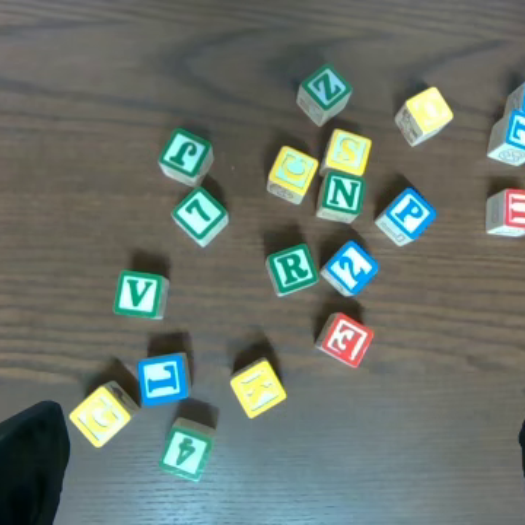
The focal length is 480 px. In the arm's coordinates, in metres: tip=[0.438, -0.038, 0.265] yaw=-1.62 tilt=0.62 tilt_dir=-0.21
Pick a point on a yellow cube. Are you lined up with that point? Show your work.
Yellow cube: pixel (255, 385)
Where the gripper would land if it went straight down: (248, 364)
Error right in the picture: about 0.006 m
Error up in the picture: about -0.014 m
Picture right, in the arm's axes = (cos(yaw), sin(yaw)) = (cos(-1.62), sin(-1.62)) = (-0.049, -0.999)
Picture up, in the arm's axes = (-sin(yaw), cos(yaw)) = (0.999, -0.049)
Move = error right * picture right + error up * picture up = 0.006 * (-0.049, -0.999) + (-0.014) * (0.999, -0.049) = (-0.014, -0.005) m
New position = tip + move = (0.438, -0.038) + (-0.014, -0.005) = (0.424, -0.043) m
Distance to move = sqrt((-0.014)^2 + (-0.005)^2) = 0.015 m
Lined up (within 0.02 m)? 0.015 < 0.02, so yes
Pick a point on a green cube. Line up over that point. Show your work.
Green cube: pixel (292, 269)
Where the gripper would land if it went straight down: (248, 364)
Error right in the picture: about 0.031 m
Error up in the picture: about 0.069 m
Picture right, in the arm's axes = (cos(yaw), sin(yaw)) = (cos(-1.62), sin(-1.62)) = (-0.049, -0.999)
Picture up, in the arm's axes = (-sin(yaw), cos(yaw)) = (0.999, -0.049)
Move = error right * picture right + error up * picture up = 0.031 * (-0.049, -0.999) + 0.069 * (0.999, -0.049) = (0.067, -0.034) m
New position = tip + move = (0.438, -0.038) + (0.067, -0.034) = (0.505, -0.072) m
Distance to move = sqrt(0.067^2 + (-0.034)^2) = 0.075 m
Already lined up (within 0.02 m)? 0.075 >= 0.02, so no
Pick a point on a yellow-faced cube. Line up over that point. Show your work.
Yellow-faced cube: pixel (350, 146)
Where the gripper would land if it went straight down: (248, 364)
Error right in the picture: about 0.073 m
Error up in the picture: about 0.163 m
Picture right, in the arm's axes = (cos(yaw), sin(yaw)) = (cos(-1.62), sin(-1.62)) = (-0.049, -0.999)
Picture up, in the arm's axes = (-sin(yaw), cos(yaw)) = (0.999, -0.049)
Move = error right * picture right + error up * picture up = 0.073 * (-0.049, -0.999) + 0.163 * (0.999, -0.049) = (0.159, -0.081) m
New position = tip + move = (0.438, -0.038) + (0.159, -0.081) = (0.597, -0.119) m
Distance to move = sqrt(0.159^2 + (-0.081)^2) = 0.178 m
Already lined up (within 0.02 m)? 0.178 >= 0.02, so no
